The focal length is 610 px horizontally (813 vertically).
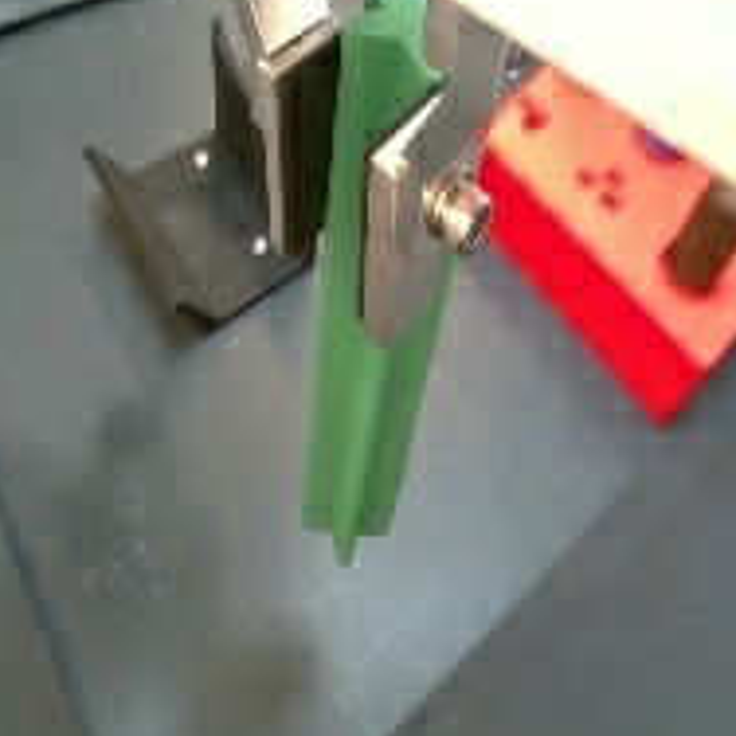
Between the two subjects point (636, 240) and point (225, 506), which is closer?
point (225, 506)

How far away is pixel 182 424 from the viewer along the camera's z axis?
349 millimetres

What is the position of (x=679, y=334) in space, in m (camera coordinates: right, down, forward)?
(0.182, -0.015, 0.373)

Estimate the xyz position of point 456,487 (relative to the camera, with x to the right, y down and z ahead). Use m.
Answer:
(0.051, 0.052, 0.360)

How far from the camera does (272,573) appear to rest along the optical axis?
319 mm

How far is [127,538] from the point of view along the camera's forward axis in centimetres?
31.5

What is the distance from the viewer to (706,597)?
27.9cm

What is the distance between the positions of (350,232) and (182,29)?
44.4 centimetres

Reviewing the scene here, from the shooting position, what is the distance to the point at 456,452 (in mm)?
371

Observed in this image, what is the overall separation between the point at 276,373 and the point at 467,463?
12.3 centimetres

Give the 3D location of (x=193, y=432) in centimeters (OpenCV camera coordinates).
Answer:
(-10.2, 2.8, 34.8)

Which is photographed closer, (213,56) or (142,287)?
(142,287)

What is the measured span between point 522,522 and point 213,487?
0.580 feet

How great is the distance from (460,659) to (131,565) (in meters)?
0.174

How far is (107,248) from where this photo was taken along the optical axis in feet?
1.308

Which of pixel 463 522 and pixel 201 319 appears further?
pixel 201 319

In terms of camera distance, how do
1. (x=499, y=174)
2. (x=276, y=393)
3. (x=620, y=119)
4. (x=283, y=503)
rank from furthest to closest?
1. (x=620, y=119)
2. (x=499, y=174)
3. (x=276, y=393)
4. (x=283, y=503)

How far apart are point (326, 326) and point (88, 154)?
29.2cm

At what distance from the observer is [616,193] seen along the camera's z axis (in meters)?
0.422

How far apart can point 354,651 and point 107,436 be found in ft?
0.541

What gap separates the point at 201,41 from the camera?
0.514m

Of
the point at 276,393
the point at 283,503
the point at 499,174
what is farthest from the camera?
the point at 499,174

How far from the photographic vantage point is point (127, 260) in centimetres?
39.7
